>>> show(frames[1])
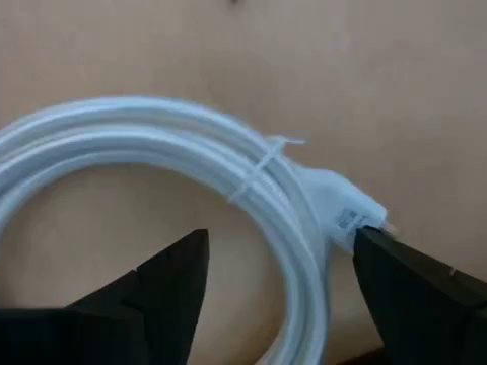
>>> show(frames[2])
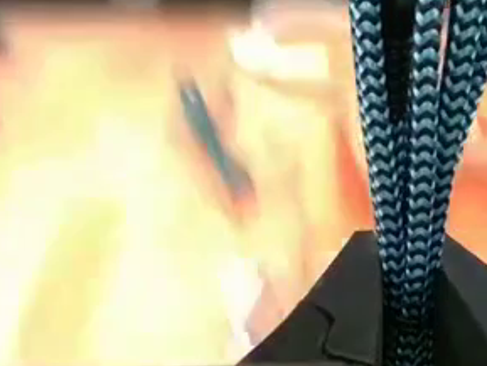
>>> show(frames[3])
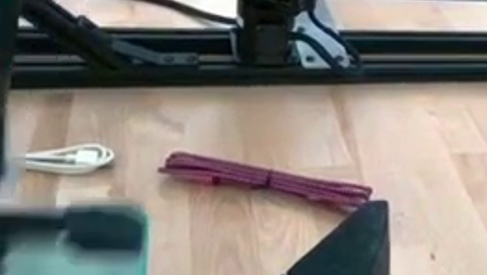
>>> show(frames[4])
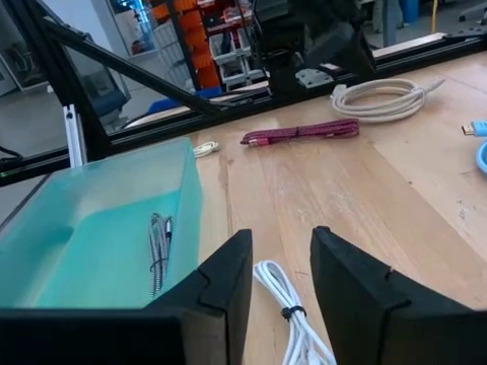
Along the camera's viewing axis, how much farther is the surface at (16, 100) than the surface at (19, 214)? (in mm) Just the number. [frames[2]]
101
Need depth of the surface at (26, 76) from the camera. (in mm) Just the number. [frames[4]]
5144
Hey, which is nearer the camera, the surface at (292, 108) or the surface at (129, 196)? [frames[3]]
surface at (129, 196)
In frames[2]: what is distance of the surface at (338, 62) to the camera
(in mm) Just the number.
570
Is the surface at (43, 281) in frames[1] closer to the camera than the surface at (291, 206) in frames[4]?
yes
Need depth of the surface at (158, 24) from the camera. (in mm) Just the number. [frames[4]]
2483
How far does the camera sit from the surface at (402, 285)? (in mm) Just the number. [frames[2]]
83
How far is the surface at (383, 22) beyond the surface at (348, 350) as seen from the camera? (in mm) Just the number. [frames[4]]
2254
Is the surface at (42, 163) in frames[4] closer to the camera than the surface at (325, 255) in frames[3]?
no
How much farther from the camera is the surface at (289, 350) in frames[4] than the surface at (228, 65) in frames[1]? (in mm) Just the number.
103
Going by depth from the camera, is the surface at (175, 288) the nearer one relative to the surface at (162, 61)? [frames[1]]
yes
